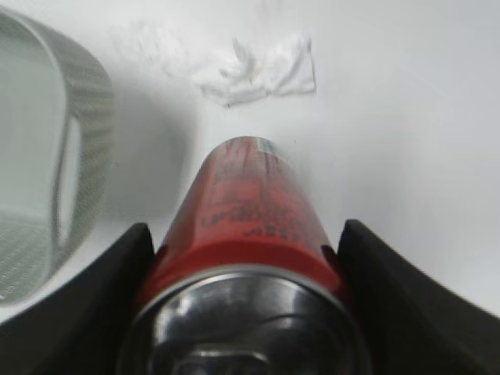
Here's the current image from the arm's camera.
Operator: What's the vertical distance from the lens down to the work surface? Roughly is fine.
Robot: about 34 centimetres
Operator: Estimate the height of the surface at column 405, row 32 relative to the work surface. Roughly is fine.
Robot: about 0 centimetres
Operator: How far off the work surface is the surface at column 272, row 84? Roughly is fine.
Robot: about 2 centimetres
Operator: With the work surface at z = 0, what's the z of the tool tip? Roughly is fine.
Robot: about 22 centimetres
